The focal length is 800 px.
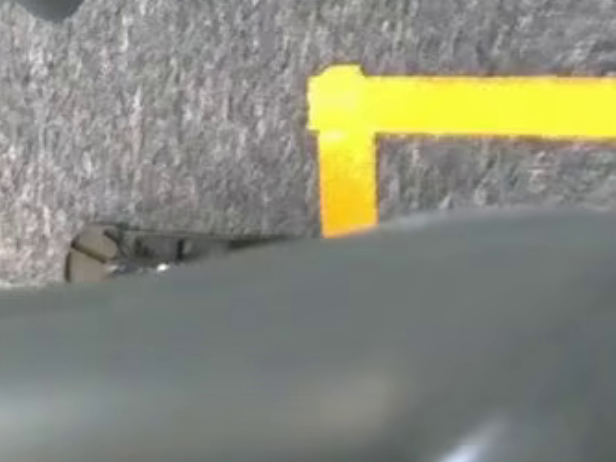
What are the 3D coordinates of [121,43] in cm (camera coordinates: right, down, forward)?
(-15.2, -15.4, 63.6)

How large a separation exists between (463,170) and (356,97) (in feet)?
0.332

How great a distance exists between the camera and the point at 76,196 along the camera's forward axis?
679 mm

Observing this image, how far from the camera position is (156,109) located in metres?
0.653

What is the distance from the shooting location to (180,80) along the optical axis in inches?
25.35

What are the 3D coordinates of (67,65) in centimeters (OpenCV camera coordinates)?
(-20.1, -13.9, 64.4)

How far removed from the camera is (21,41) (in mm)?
638

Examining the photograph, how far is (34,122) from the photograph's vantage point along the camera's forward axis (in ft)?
2.166

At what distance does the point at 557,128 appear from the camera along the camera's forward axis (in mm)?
647

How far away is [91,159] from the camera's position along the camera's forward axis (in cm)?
66.8

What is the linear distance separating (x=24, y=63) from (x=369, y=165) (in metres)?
0.299

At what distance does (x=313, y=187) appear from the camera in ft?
2.194

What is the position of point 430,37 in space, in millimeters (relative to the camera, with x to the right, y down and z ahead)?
(89, -146, 629)

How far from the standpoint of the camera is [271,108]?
25.55 inches
